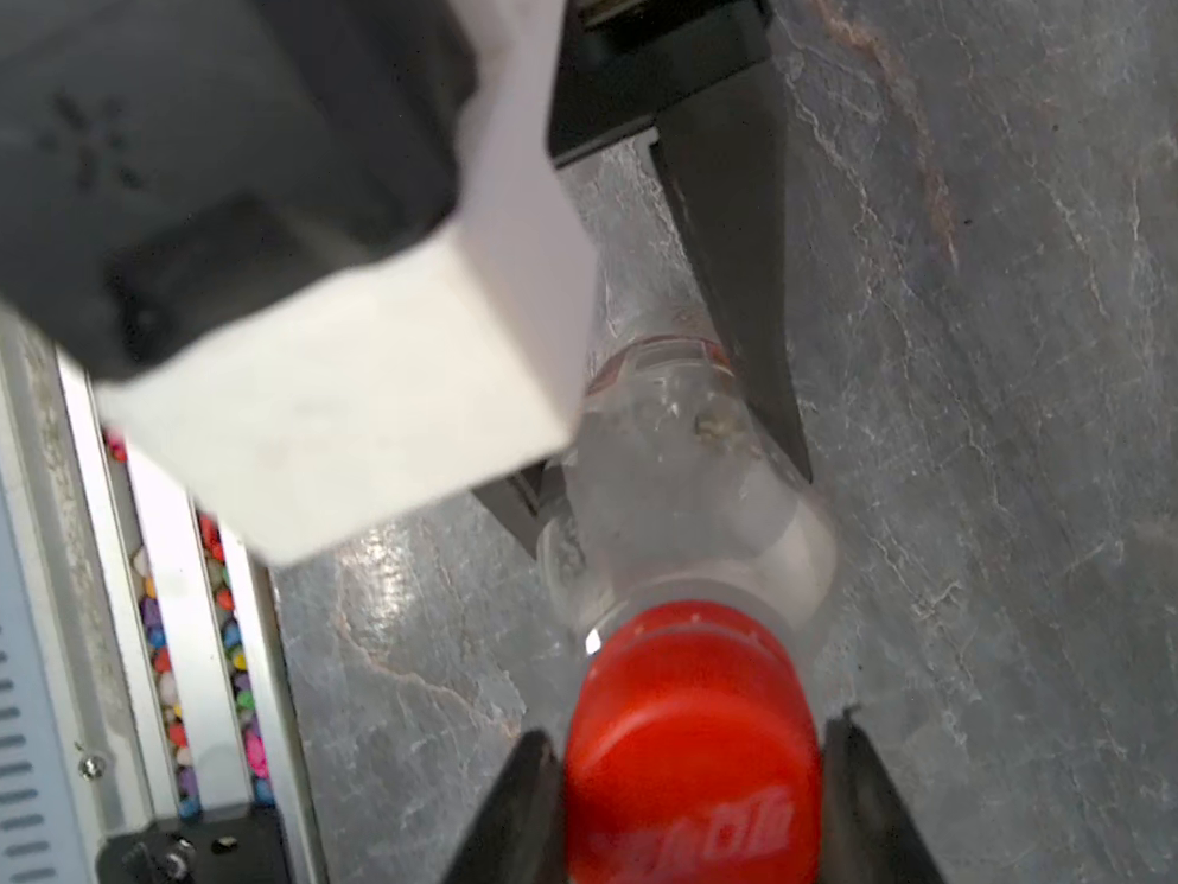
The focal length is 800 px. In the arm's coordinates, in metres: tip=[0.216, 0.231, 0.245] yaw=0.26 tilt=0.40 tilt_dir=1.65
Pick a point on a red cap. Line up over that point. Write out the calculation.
Red cap: pixel (692, 726)
Spot straight below the gripper: (684, 784)
Offset right in the image ≈ 0.000 m
Offset up in the image ≈ 0.011 m
Image right, in the arm's axes = (cos(yaw), sin(yaw)) = (cos(0.26), sin(0.26)) = (0.966, 0.257)
Image up, in the arm's axes = (-sin(yaw), cos(yaw)) = (-0.257, 0.966)
Move = offset right × image right + offset up × image up = 0.000 × (0.966, 0.257) + 0.011 × (-0.257, 0.966) = (-0.003, 0.011) m
Goal = tip + move = (0.216, 0.231) + (-0.003, 0.011) = (0.213, 0.242) m
Distance to move = √((-0.003)² + 0.011²) = 0.011 m
Already lined up (within 0.02 m)? 0.011 < 0.02, so yes
